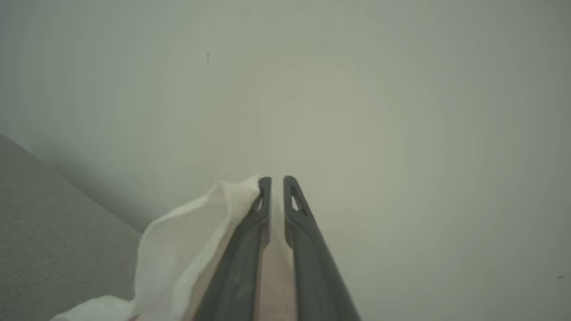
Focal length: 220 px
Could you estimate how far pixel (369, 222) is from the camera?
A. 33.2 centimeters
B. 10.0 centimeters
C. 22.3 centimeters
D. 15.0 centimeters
A
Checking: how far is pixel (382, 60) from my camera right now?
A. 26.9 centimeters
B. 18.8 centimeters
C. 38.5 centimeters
A
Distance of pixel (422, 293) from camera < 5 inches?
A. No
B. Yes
A
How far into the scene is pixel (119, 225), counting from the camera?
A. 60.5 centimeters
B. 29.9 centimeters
B
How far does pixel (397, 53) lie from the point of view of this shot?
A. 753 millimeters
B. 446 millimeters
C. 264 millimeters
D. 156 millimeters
C
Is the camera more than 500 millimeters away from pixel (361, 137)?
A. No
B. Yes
A
